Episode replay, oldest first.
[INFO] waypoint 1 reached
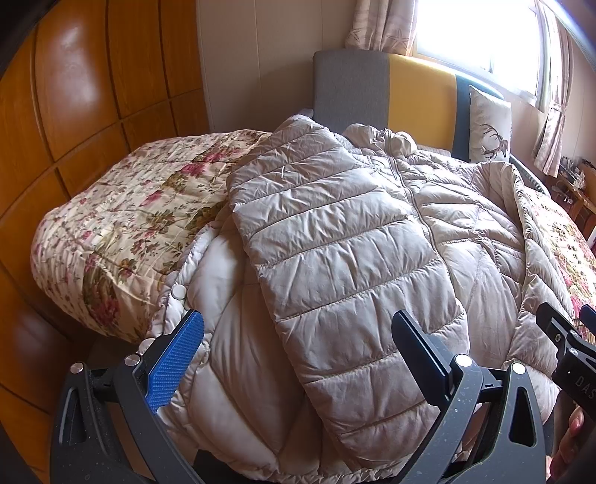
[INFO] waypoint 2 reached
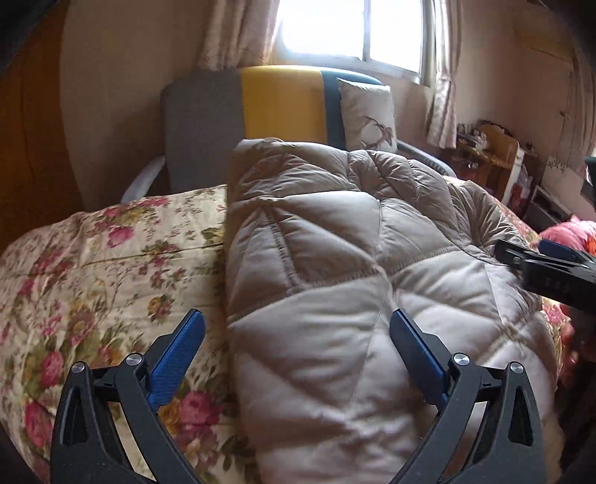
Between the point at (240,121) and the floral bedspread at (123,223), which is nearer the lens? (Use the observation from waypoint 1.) It's the floral bedspread at (123,223).
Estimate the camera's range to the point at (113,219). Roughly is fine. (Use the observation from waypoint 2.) Around 0.36 m.
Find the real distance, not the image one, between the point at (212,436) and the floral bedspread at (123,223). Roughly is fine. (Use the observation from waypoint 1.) Best guess: 0.37 m.
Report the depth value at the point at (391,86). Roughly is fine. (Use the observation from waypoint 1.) It's 0.87 m away.
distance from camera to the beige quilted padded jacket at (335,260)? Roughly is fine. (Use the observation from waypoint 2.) Approximately 0.13 m.
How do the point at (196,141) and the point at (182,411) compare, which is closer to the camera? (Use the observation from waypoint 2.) Should be the point at (182,411).
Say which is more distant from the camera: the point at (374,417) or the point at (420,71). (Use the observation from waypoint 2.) The point at (420,71) is the farther one.
